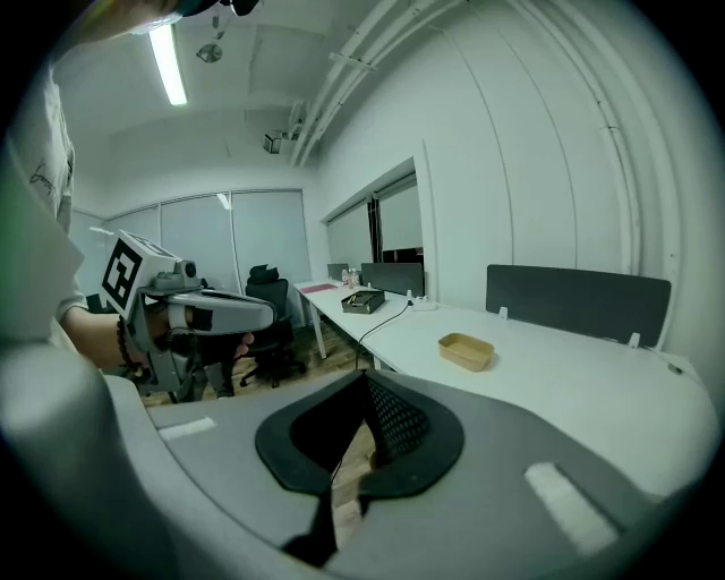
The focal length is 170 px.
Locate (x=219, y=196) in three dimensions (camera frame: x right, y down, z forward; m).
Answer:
(-2.233, -1.387, 1.997)

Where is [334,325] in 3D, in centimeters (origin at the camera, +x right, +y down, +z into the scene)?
(-47.8, 66.2, 278.0)

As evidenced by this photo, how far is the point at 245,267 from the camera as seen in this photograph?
7.663ft

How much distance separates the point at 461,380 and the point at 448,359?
0.317 ft

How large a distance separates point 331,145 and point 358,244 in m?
1.618

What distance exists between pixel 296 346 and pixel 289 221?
6.533 feet

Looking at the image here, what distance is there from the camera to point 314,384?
0.081 meters

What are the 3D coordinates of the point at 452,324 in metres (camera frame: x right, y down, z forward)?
(0.409, 0.177, 0.722)

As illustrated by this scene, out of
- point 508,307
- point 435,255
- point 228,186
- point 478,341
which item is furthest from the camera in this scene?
point 228,186

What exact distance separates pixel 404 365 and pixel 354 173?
1.980 m

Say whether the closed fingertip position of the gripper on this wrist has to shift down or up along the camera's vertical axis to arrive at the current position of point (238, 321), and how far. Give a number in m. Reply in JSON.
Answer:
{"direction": "up", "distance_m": 0.019}

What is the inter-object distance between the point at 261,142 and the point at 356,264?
277.5 centimetres

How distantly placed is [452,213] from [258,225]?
2.696 m

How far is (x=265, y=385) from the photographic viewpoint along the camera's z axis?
4.464 feet

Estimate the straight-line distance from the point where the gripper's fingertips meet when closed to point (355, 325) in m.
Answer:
0.762

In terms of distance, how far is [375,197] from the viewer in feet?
5.713

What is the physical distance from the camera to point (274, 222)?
99.04 inches

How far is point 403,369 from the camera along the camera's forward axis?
0.484 m

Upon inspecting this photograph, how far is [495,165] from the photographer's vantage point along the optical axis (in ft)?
2.083

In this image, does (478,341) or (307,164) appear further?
(307,164)

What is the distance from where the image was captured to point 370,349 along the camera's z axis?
0.638 m

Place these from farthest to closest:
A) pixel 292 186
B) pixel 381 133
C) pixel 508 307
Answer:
1. pixel 292 186
2. pixel 381 133
3. pixel 508 307

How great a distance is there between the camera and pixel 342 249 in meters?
2.579

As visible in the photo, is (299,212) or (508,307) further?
(299,212)

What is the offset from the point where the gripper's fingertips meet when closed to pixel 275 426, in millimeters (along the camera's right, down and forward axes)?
(-22, -7, -64)

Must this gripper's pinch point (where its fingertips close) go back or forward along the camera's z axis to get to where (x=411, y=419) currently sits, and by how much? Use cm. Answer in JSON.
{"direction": "back", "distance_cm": 4.7}
